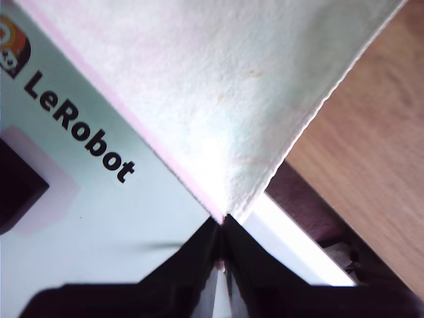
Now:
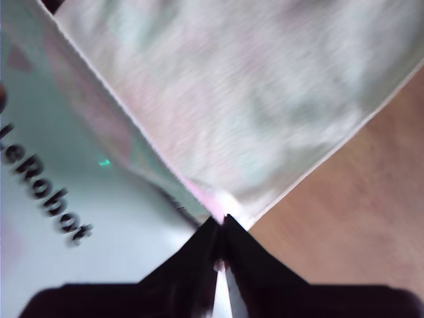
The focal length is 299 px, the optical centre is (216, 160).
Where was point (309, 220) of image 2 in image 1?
[350, 138]
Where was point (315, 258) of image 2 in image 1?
[356, 176]
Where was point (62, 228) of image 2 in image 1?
[108, 167]
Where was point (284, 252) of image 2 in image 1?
[325, 172]
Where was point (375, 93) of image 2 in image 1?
out of view
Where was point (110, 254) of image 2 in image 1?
[156, 187]
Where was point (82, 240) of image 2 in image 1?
[128, 176]
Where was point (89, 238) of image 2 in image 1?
[134, 174]
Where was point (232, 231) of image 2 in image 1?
on the gripper
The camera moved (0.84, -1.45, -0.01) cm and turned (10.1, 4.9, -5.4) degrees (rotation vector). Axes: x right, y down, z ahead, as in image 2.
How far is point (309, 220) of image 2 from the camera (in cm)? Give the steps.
Match in image 1: (350, 138)
Lens distortion: small
Corrected for the turn = (350, 138) rotated by (-10.1, -4.9, 5.4) degrees = (320, 202)
Disparity in y = 202 − 220 = -18 px
Pixels from centre = 202 − 160 = 42 px
Depth = (focal length × move down − pixels from centre × move ahead) ÷ disparity = (299 × (-1.45) − 42 × (-0.01)) ÷ (-18) = (-433.55 − (-0.42)) ÷ (-18) = -433.13 ÷ (-18) = 24.1 cm
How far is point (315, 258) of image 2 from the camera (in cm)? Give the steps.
Match in image 1: (356, 176)
Lens distortion: small
Corrected for the turn = (356, 176) rotated by (-10.1, -4.9, 5.4) degrees = (325, 240)
Disparity in y = 240 − 258 = -18 px
Pixels from centre = 240 − 160 = 80 px
Depth = (focal length × move down − pixels from centre × move ahead) ÷ disparity = (299 × (-1.45) − 80 × (-0.01)) ÷ (-18) = (-433.55 − (-0.8)) ÷ (-18) = -432.75 ÷ (-18) = 24.0 cm
